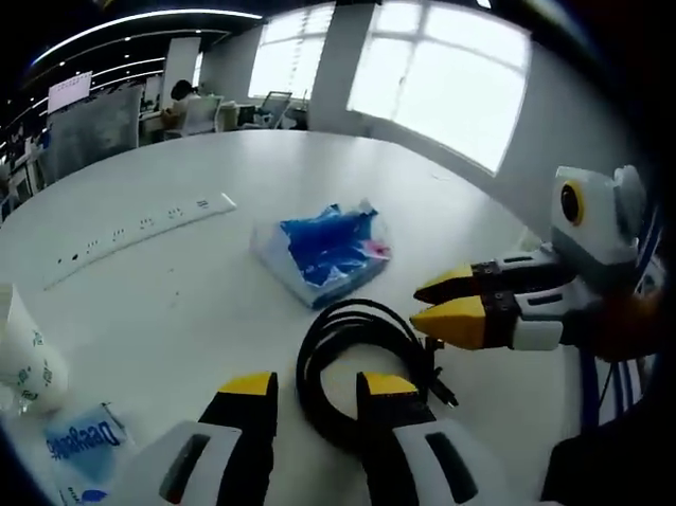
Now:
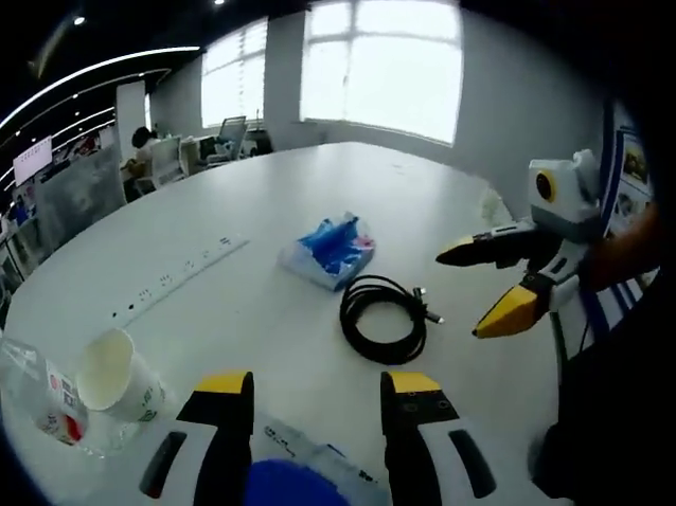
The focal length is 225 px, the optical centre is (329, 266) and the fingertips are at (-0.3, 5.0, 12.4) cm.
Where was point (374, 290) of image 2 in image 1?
[367, 322]
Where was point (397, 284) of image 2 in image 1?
[404, 322]
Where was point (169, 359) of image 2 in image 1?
[76, 335]
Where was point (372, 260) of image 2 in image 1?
[381, 275]
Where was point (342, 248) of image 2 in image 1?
[345, 248]
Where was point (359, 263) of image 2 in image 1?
[361, 274]
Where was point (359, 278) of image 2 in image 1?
[351, 302]
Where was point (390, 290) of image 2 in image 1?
[391, 328]
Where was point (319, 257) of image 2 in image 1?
[299, 253]
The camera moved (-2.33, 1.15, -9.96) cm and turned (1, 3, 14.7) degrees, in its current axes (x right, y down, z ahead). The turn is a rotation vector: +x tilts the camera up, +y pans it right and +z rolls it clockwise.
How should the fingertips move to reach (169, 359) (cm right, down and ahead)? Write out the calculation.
Same point in image 1: (76, 335)
Lens distortion: too large to triangulate
Estimated depth ≈ 19.3 cm
Right of the camera ≈ -18.4 cm
Down from the camera ≈ 10.7 cm
From the fingertips = (right, down, depth) − fingertips = (-18.4, 10.7, 19.3) − (-0.3, 5.0, 12.4) = (-18.1, 5.7, 6.9) cm
Is that point where the fingertips would close? no
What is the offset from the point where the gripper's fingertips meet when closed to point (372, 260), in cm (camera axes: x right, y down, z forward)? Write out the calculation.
Same point in image 1: (381, 275)
Lens distortion: too large to triangulate
Estimated depth ≈ 33.0 cm
Right of the camera = (x − centre x) × depth / focal length = (372 − 329) × 33.0 / 225 = 6.3 cm
Down from the camera = (y − centre y) × depth / focal length = (260 − 266) × 33.0 / 225 = -0.9 cm
From the fingertips = (right, down, depth) − fingertips = (6.3, -0.9, 33.0) − (-0.3, 5.0, 12.4) = (6.6, -5.9, 20.6) cm
Is that point where the fingertips would close? no
